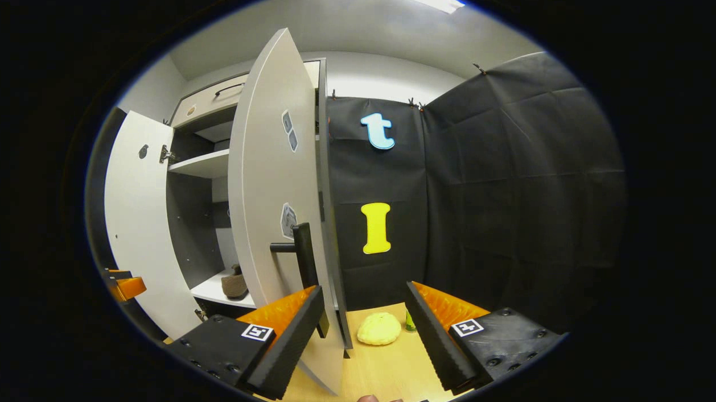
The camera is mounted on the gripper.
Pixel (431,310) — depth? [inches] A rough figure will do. about 3 in
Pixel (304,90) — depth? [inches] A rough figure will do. about 12 in
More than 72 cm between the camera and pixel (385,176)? yes
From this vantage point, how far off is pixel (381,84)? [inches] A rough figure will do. about 44 in
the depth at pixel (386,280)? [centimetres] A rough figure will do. about 105 cm
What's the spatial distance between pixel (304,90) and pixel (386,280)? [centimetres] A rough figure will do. about 116 cm
